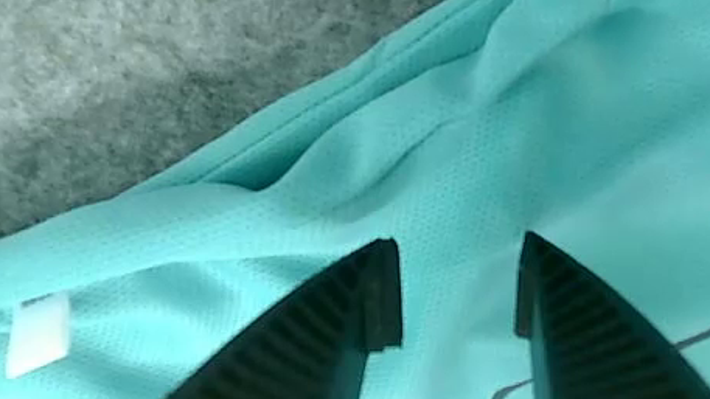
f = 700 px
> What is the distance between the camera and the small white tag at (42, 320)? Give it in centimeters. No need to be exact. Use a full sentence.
From the viewpoint of this photo, the small white tag at (42, 320) is 12 centimeters away.
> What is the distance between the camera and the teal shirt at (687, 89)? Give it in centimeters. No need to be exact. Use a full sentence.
From the viewpoint of this photo, the teal shirt at (687, 89) is 13 centimeters away.
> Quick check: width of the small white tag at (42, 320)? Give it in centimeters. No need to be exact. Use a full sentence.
The width of the small white tag at (42, 320) is 1 centimeter.
